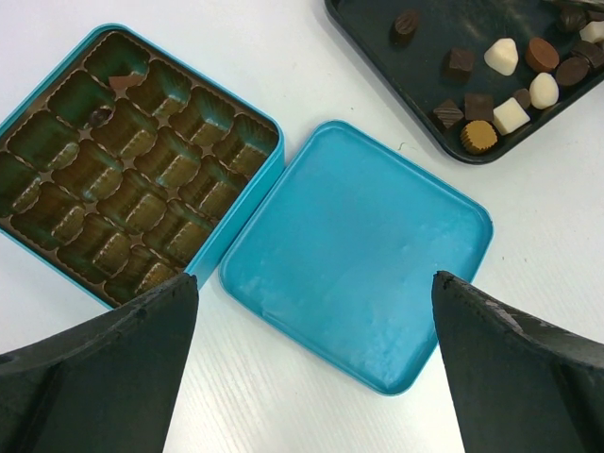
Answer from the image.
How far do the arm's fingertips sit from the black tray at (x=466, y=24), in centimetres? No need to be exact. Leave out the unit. 38
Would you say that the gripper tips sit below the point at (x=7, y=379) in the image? no
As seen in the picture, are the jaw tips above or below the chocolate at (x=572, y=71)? below
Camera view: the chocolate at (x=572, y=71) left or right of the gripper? right
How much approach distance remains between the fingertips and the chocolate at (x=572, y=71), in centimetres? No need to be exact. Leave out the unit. 29
